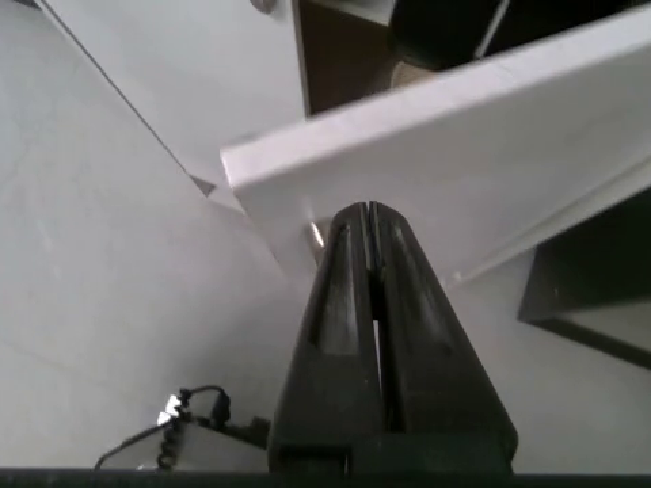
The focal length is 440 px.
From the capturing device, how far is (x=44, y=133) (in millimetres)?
1008

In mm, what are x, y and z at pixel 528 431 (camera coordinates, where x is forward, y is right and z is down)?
(792, 367, 340)

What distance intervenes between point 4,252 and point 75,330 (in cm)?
23.6

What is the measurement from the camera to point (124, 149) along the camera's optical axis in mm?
985

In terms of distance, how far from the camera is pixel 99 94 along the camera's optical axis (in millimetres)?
1013

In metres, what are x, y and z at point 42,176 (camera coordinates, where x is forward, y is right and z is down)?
(0.981, -0.619, -0.147)

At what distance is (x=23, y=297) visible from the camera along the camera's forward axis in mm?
906

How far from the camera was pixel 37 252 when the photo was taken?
92.8cm

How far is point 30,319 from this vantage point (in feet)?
2.940

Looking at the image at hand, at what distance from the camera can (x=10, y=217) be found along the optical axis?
0.956 m

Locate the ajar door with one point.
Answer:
[517,122]

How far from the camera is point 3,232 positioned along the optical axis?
0.947 m
